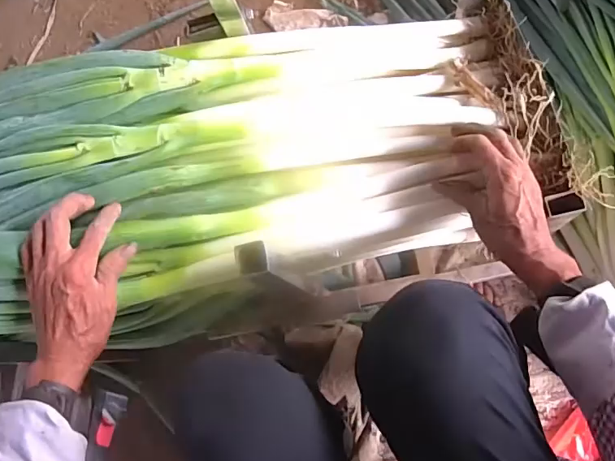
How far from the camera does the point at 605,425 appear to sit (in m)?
0.309

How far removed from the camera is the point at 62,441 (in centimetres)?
31.9

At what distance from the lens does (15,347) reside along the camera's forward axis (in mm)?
499

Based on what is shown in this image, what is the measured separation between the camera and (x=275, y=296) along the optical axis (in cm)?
60.8

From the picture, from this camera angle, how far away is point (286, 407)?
31.9 centimetres

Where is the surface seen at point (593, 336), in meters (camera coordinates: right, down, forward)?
(0.211, 0.074, 0.320)

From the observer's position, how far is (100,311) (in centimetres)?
39.8

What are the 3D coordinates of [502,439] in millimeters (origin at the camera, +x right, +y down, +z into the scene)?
(126, 133, 285)

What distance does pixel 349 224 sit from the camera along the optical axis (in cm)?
46.7

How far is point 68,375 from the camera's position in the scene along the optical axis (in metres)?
0.372

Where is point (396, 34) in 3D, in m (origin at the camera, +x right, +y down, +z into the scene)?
(0.096, -0.221, 0.524)

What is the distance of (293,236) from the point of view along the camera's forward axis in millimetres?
467
